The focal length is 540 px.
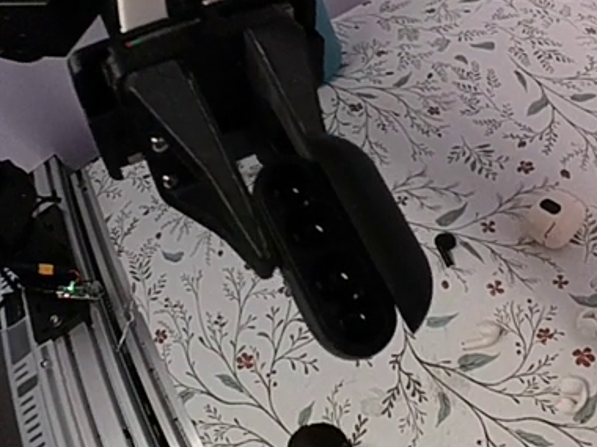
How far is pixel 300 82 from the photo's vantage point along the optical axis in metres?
0.181

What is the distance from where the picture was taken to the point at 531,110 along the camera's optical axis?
51.8 centimetres

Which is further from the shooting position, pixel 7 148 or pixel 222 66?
pixel 7 148

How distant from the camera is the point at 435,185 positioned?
49.6 centimetres

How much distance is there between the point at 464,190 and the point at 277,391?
0.809 ft

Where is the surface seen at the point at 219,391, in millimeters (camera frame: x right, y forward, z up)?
(-66, 429, -140)

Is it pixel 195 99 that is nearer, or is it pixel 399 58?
pixel 195 99

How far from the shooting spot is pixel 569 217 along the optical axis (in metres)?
0.405

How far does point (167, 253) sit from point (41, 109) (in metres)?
0.320

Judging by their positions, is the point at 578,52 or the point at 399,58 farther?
the point at 399,58

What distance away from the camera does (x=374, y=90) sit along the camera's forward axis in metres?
0.608

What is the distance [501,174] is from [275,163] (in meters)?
0.373

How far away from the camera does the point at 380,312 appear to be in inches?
6.06

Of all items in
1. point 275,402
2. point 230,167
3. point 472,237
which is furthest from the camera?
point 472,237

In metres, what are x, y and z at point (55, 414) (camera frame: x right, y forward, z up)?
(-0.231, 0.454, -0.183)

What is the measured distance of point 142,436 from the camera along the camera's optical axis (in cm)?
42.0

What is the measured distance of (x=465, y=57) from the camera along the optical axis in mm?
601

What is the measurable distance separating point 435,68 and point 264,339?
37.4 cm

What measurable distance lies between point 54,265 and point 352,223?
45.9 cm

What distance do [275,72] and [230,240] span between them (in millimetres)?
59

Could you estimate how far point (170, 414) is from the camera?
42.7cm

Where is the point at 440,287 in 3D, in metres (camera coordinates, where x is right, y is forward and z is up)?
(0.117, 0.429, -0.053)

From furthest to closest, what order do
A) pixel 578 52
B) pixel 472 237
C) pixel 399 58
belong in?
pixel 399 58 > pixel 578 52 > pixel 472 237
